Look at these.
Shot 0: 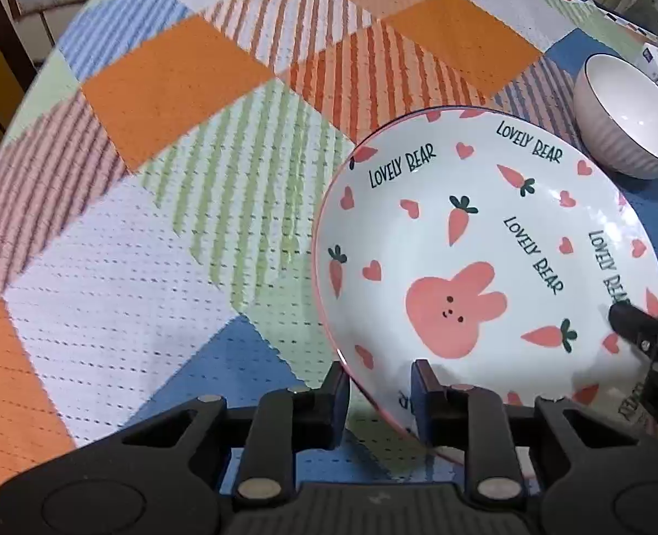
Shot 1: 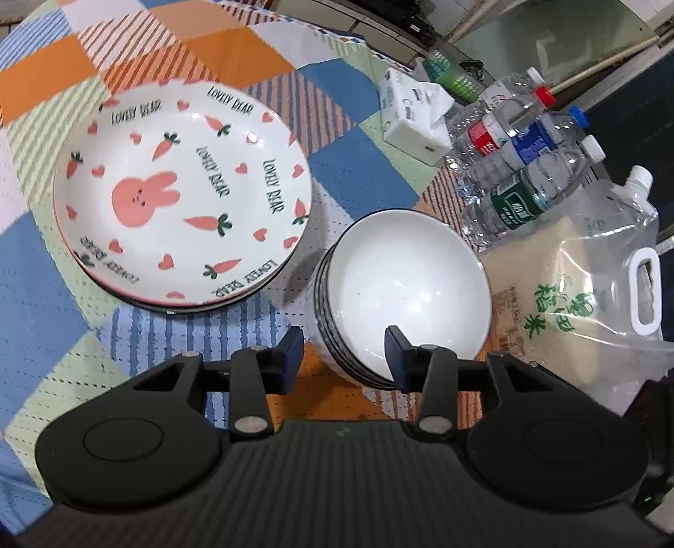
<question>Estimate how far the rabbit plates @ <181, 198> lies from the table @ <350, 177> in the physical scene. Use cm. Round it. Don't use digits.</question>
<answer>Nineteen centimetres.</answer>
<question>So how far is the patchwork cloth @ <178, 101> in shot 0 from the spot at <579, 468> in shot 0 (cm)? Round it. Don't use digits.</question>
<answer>Thirty centimetres.</answer>
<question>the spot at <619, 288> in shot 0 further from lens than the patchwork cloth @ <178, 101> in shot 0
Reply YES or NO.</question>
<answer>NO.</answer>
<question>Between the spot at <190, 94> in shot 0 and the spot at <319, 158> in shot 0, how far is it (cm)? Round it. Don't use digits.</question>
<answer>Eleven centimetres.</answer>
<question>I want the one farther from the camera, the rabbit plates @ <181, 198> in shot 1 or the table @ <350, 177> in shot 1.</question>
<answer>The table.</answer>
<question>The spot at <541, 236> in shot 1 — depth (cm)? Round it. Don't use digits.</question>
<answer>Thirty-one centimetres.</answer>
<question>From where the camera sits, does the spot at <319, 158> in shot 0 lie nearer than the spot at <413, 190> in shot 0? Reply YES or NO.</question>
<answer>NO.</answer>
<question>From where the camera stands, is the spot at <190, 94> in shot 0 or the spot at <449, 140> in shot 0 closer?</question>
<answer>The spot at <449, 140> in shot 0.</answer>
